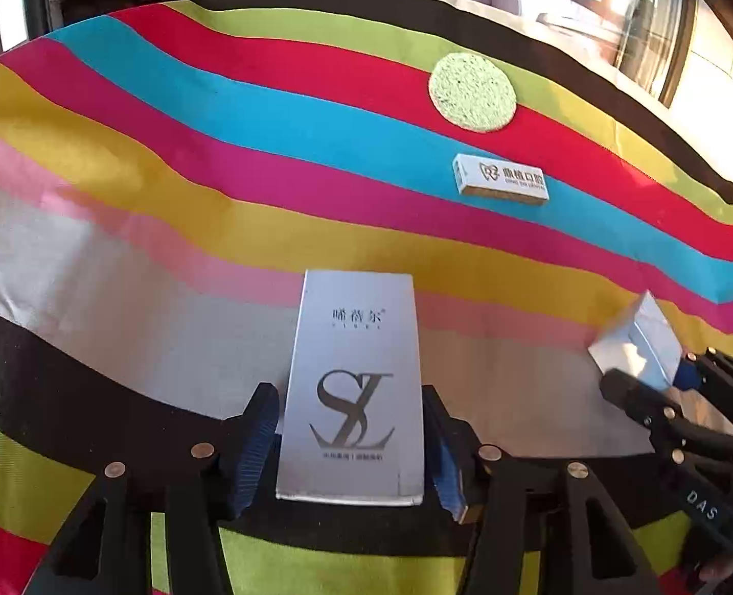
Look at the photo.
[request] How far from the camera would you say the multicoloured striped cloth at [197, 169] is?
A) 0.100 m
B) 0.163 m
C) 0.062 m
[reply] B
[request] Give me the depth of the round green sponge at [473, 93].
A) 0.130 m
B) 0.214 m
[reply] B
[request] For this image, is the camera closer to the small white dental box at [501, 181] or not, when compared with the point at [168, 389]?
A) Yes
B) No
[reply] B
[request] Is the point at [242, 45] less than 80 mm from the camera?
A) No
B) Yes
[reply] A
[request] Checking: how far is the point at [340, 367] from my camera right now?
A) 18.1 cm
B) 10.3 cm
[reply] B
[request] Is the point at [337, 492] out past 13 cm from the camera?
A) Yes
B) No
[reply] B
